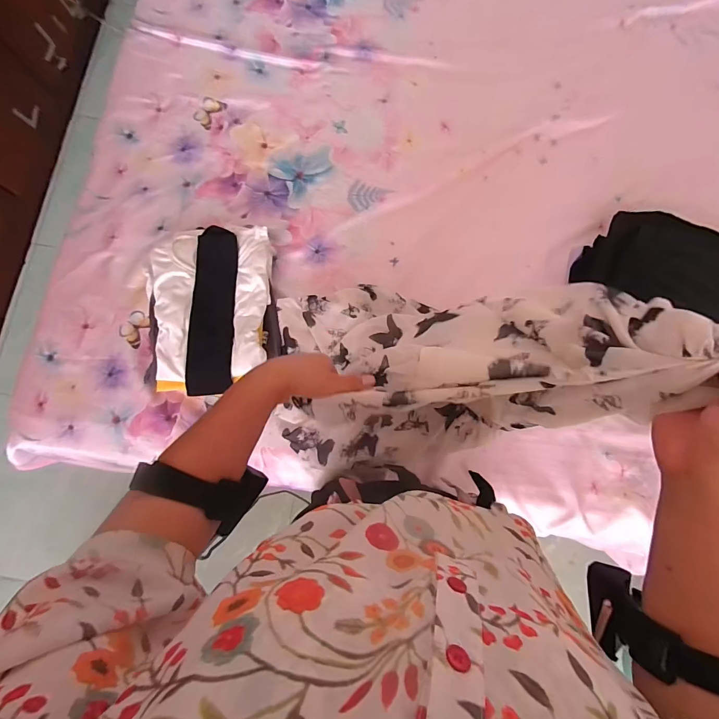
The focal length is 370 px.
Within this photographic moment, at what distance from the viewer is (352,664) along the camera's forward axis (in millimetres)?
169

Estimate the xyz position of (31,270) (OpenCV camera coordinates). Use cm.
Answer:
(-127.6, -34.7, 143.6)

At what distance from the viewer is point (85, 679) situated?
0.631ft

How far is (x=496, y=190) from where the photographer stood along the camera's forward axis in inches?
35.50

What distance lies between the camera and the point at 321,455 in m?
0.733

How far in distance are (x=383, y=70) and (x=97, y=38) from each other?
1.624 metres

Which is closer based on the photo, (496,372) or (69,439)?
(496,372)

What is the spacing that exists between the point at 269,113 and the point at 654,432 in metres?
1.055

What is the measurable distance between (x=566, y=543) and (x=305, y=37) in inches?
67.48

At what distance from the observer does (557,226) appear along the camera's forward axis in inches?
34.49

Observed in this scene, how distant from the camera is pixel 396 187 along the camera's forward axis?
0.918 m

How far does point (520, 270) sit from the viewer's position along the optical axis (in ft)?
2.847

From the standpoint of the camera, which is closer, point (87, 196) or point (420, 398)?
point (420, 398)

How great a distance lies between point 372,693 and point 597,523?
0.790 metres

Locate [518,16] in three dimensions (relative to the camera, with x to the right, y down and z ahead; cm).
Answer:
(43.4, -93.4, 100.8)

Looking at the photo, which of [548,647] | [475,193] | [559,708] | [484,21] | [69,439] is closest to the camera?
[559,708]

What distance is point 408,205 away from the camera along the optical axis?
2.975 ft

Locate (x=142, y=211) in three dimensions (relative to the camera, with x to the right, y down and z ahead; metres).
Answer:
(-0.532, -0.364, 0.907)

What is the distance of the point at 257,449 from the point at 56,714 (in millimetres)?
616

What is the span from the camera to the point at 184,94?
0.993 metres

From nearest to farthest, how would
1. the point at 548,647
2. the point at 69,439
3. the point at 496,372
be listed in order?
the point at 548,647
the point at 496,372
the point at 69,439

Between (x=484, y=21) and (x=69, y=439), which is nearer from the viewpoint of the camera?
(x=69, y=439)

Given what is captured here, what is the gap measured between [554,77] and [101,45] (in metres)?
1.964
